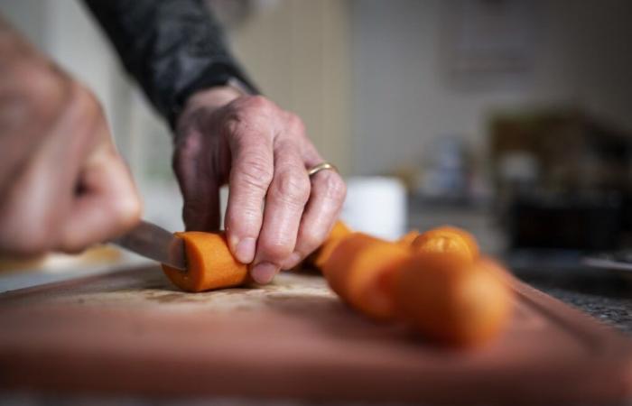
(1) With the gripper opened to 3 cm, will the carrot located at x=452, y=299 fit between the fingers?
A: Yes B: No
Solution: B
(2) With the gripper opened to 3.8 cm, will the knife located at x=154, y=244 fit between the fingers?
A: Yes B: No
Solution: A
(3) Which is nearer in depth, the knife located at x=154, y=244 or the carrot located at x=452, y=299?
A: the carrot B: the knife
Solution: A
